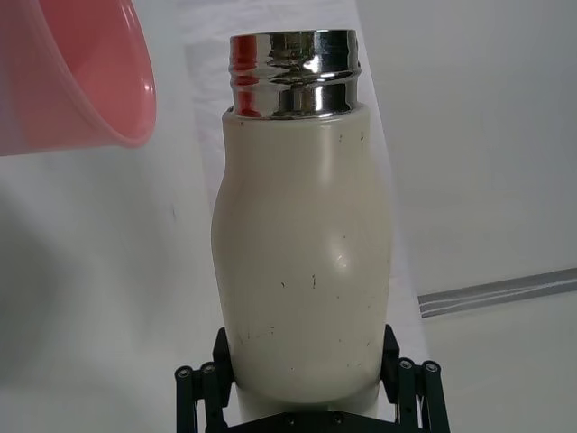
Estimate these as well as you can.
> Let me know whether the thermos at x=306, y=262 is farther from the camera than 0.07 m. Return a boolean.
True
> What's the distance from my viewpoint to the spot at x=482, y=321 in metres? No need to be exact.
The depth is 0.80 m.
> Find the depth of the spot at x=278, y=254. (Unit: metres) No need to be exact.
Approximately 0.12 m.
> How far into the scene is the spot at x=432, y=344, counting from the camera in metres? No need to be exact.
It's about 0.80 m away.
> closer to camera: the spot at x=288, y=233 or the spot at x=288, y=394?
The spot at x=288, y=233 is nearer.
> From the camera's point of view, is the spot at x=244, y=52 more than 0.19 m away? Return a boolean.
False
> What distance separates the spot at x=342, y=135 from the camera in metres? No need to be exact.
I'd estimate 0.11 m.
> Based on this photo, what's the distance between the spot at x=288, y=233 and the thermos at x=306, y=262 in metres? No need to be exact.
I get 0.01 m.
